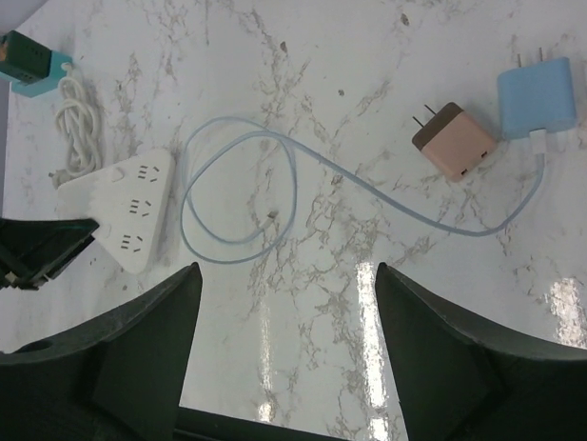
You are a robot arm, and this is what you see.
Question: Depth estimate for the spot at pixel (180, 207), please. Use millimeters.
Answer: 458mm

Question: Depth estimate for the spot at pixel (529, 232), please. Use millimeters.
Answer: 260mm

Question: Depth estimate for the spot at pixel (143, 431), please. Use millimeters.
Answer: 91mm

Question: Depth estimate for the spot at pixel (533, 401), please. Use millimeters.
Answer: 54mm

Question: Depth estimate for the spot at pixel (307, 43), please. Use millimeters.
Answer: 377mm

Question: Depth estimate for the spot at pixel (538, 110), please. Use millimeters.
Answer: 240mm

